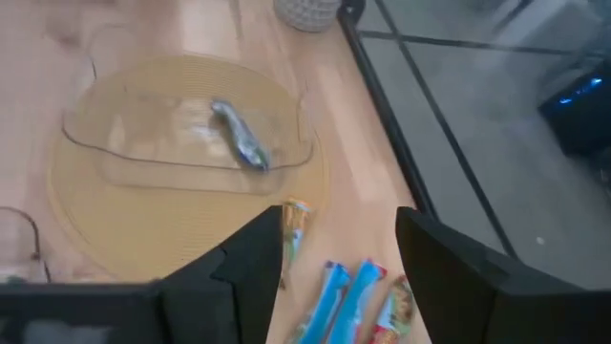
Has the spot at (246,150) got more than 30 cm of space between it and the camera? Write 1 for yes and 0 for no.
1
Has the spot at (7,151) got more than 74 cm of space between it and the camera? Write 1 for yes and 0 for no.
0
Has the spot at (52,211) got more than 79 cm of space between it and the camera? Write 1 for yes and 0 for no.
0
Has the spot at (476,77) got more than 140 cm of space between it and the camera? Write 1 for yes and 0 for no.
1
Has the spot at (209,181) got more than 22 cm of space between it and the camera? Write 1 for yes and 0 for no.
1
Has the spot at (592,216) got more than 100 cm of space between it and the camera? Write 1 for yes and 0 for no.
1
